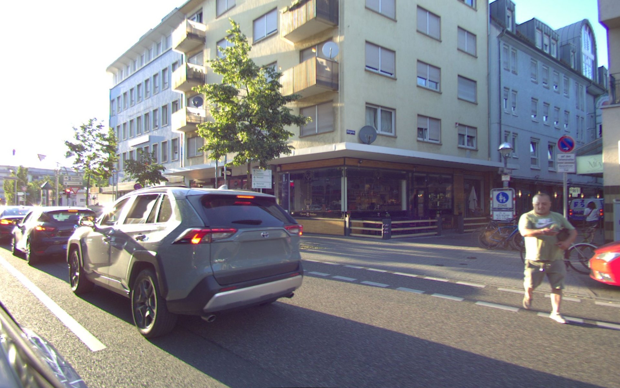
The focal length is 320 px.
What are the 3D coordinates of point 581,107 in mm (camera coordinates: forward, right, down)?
(30648, 26319, -7857)

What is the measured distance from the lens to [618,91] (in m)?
9.37

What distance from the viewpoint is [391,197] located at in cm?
2379

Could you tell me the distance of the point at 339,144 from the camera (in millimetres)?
13062

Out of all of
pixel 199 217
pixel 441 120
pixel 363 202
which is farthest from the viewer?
pixel 363 202

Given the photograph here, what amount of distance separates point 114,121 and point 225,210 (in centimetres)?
3881

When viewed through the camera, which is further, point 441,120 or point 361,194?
point 361,194

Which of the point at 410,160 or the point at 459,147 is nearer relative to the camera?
the point at 410,160

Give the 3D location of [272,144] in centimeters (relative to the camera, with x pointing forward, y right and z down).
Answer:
(1283, -130, -189)

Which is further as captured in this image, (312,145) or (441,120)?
(441,120)

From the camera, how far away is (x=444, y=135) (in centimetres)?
1940

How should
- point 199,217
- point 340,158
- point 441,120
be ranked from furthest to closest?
point 441,120
point 340,158
point 199,217

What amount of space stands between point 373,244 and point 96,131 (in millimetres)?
26386

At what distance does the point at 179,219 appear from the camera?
3317 mm

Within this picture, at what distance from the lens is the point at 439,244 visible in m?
12.4

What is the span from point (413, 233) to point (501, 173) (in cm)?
1008

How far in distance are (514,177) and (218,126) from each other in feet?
62.4

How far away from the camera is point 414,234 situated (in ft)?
53.2

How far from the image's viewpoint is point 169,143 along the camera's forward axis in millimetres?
26809

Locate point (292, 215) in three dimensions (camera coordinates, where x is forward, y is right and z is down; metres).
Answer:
(4.15, -0.17, 0.28)

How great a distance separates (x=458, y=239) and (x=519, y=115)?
15.3 m

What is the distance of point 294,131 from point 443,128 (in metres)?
9.21

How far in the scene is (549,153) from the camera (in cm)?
2619
